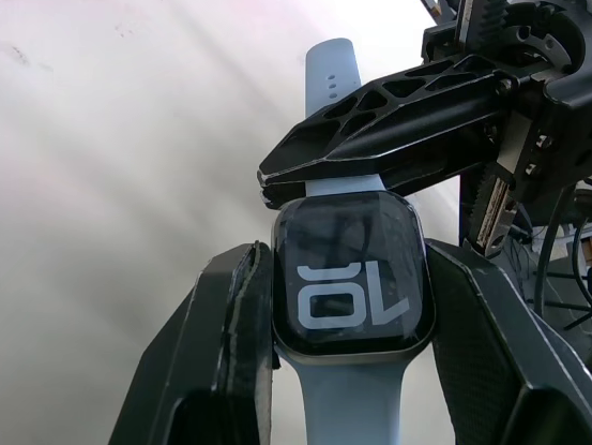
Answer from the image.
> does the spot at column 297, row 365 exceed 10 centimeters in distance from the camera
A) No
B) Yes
A) No
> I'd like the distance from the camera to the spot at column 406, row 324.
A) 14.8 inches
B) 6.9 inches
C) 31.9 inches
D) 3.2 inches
D) 3.2 inches
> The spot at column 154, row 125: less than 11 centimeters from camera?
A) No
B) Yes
A) No
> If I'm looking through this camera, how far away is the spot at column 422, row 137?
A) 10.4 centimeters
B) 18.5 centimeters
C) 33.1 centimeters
A) 10.4 centimeters
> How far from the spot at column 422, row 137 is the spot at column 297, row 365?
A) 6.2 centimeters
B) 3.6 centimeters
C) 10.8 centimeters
A) 6.2 centimeters
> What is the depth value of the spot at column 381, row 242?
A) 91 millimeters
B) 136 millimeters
A) 91 millimeters
